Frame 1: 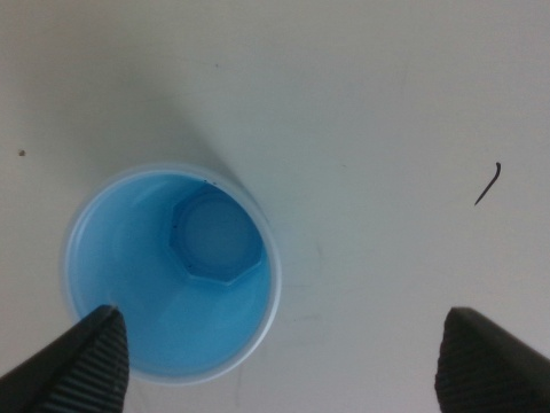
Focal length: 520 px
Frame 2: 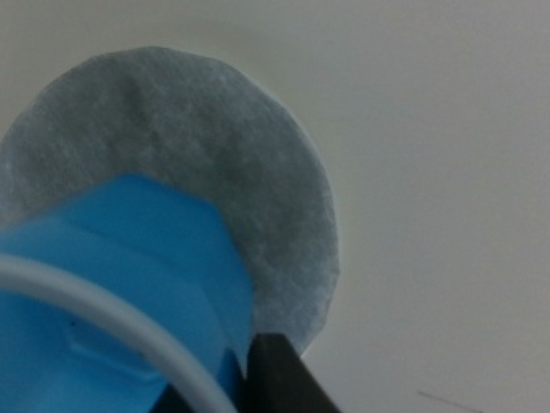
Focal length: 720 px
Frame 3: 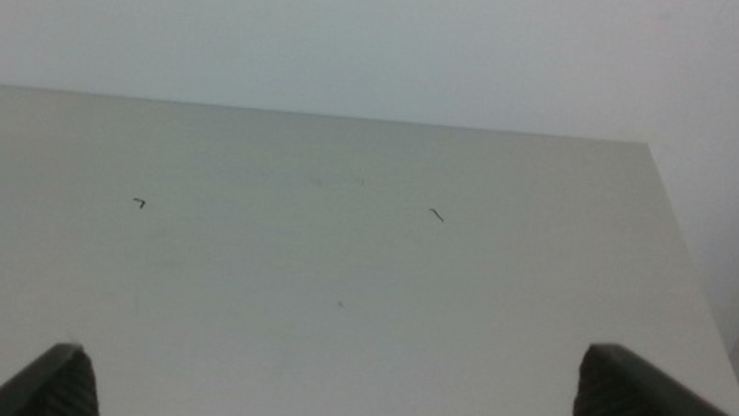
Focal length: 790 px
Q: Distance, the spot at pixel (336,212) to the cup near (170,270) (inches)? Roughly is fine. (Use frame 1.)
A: 3
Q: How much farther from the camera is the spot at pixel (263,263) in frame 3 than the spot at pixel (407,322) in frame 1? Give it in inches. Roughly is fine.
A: 10
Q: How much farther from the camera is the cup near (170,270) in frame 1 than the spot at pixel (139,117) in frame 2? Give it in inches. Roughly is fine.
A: 2
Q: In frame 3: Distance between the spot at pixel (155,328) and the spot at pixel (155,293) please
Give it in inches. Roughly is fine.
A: 1
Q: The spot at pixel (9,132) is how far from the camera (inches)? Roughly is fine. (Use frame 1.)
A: 10
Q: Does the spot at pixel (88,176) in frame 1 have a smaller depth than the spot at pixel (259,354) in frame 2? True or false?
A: false
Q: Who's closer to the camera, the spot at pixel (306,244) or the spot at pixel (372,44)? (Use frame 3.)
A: spot at pixel (306,244)
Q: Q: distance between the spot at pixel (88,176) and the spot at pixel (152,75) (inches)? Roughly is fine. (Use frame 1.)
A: 2
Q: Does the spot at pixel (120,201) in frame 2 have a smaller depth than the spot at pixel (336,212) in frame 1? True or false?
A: true
